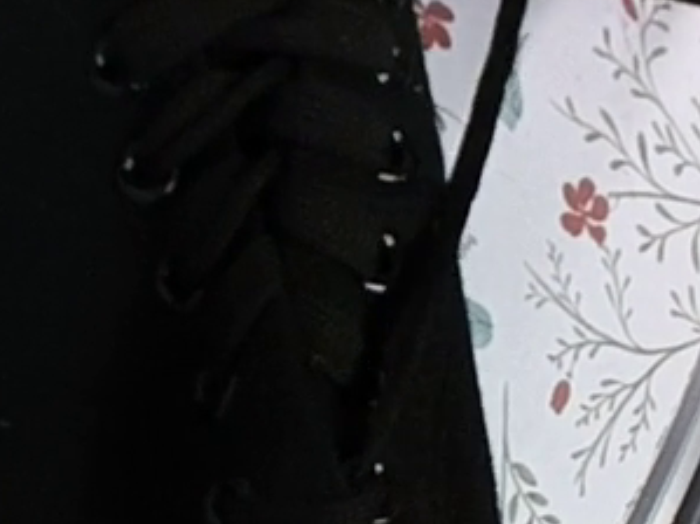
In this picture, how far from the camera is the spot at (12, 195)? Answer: Around 0.10 m.
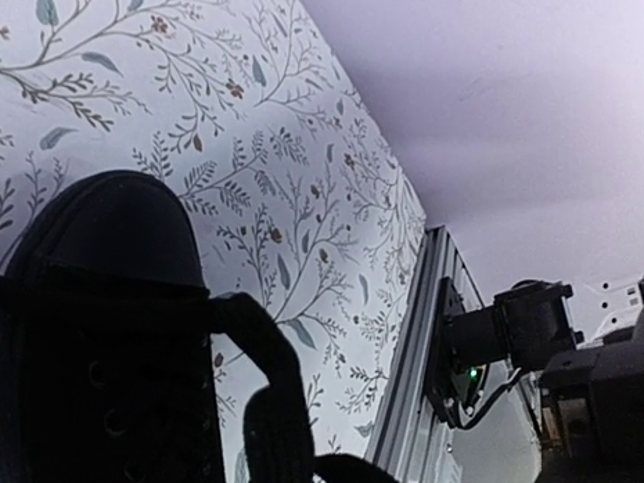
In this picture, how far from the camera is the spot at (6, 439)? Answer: Around 0.11 m.
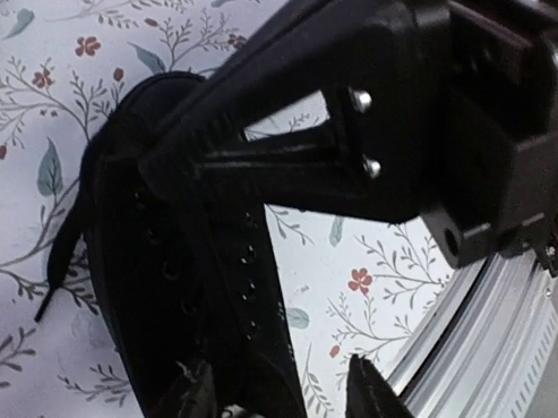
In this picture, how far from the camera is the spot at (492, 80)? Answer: Around 0.07 m.
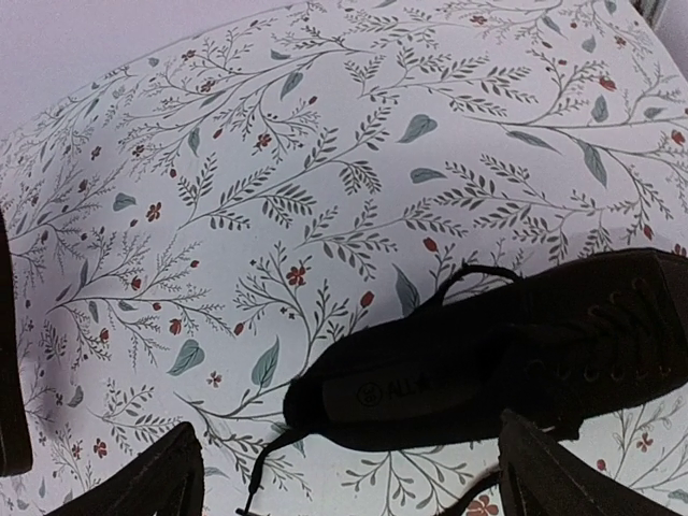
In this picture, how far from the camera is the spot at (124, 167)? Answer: Around 0.30 m.
